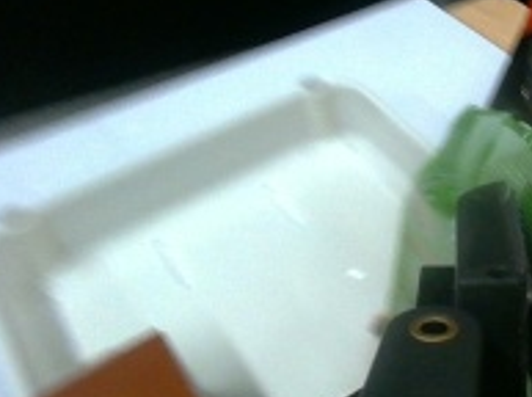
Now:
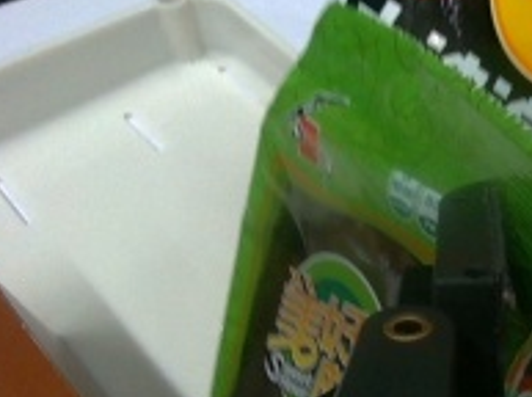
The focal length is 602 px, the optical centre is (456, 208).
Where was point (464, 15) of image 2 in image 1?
out of view
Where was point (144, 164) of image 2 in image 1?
[283, 235]
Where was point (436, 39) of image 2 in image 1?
out of view
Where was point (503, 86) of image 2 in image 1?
out of view
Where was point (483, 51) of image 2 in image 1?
out of view
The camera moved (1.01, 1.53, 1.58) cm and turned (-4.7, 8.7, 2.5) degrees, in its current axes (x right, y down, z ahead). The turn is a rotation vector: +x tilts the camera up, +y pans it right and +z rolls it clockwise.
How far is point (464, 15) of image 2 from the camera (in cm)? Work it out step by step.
Same point in image 1: out of view, so can't triangulate
Depth ≈ 15.8 cm
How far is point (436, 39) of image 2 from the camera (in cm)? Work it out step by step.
Same point in image 1: out of view, so can't triangulate
Depth ≈ 16.2 cm
